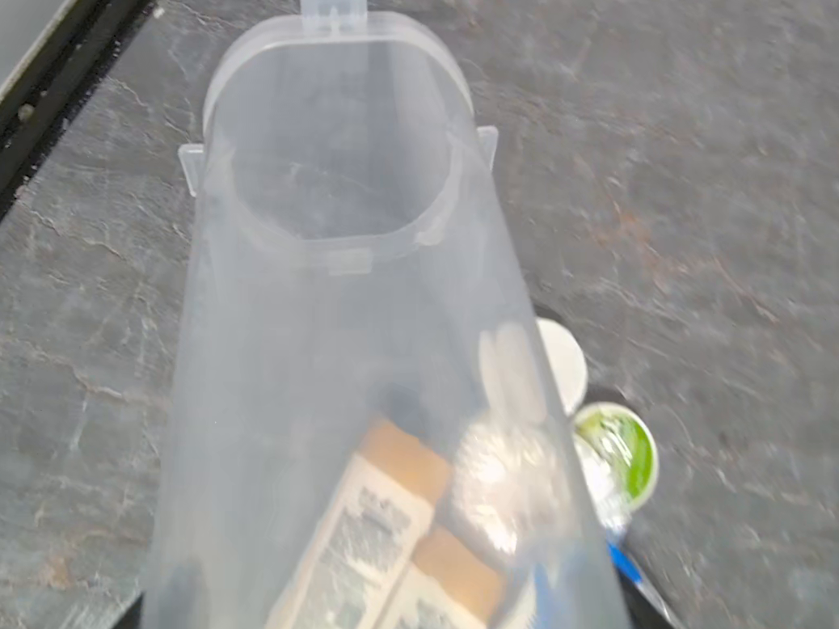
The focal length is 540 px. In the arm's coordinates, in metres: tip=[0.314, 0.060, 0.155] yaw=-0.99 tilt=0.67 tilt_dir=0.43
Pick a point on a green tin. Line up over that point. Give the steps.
Green tin: pixel (618, 449)
Going straight down, the gripper lands at: (388, 584)
Gap right in the picture ~ 0.123 m
Gap up in the picture ~ 0.005 m
Picture right, in the arm's axes = (cos(yaw), sin(yaw)) = (cos(-0.99), sin(-0.99)) = (0.549, -0.836)
Picture up, in the arm's axes = (-sin(yaw), cos(yaw)) = (0.836, 0.549)
Move = gap right * picture right + gap up * picture up = 0.123 * (0.549, -0.836) + 0.005 * (0.836, 0.549) = (0.072, -0.100) m
New position = tip + move = (0.314, 0.060) + (0.072, -0.100) = (0.386, -0.040) m
Distance to move = sqrt(0.072**2 + (-0.100)**2) = 0.123 m
Lined up before moving (within 0.02 m)? 0.123 >= 0.02, so no
